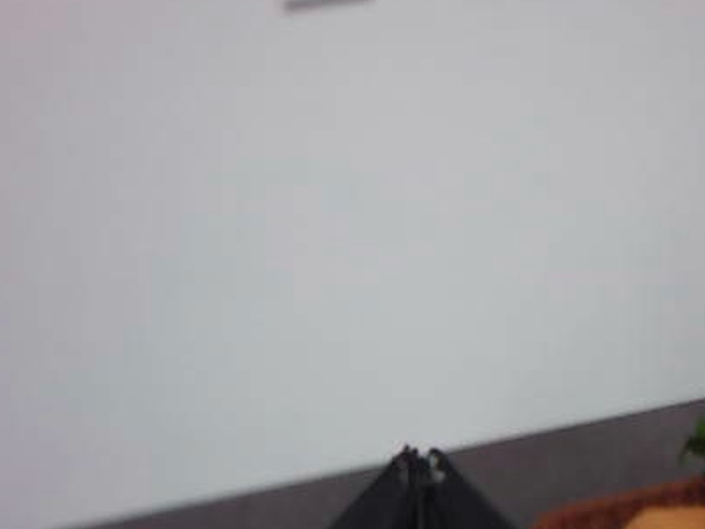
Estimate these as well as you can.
Q1. Estimate the camera's range to the surface at (149, 315).
A1. 778 millimeters.

Q2. What's the depth to the surface at (227, 492)?
A2. 820 millimeters.

Q3. Estimate the distance between the camera and the surface at (45, 407).
A3. 783 millimeters.

Q4. What distance is the surface at (248, 257) from the camera at?
A4. 779 millimeters.

Q5. How far away does the surface at (241, 9) sit from the point where this was shot?
A5. 745 millimeters.

Q6. Estimate depth: the surface at (152, 62).
A6. 746 millimeters.

Q7. If you stretched a string from the surface at (45, 407) straight to the surface at (315, 147), how long would it be?
A7. 355 millimeters.

